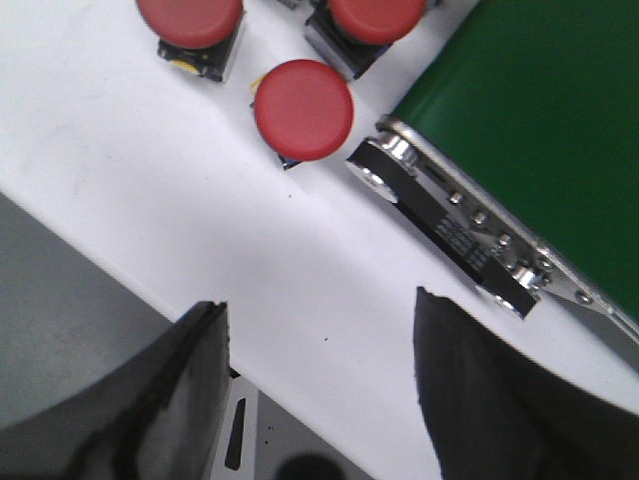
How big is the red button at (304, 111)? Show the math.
Actual size ≈ 3.7 cm
Endpoints: (304, 60), (304, 160)
Apparent size = 160 - 60 = 100 px
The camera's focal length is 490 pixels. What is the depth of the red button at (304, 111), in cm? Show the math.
Distance from the camera = focal length × actual size / apparent size = 490 × 3.7 / 100 = 18.1 cm
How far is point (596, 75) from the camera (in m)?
0.203
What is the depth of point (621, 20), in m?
0.202
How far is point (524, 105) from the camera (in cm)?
20.0
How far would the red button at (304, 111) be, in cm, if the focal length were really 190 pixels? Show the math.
Distance from the camera = focal length × actual size / apparent size = 190 × 3.7 / 100 = 7.0 cm
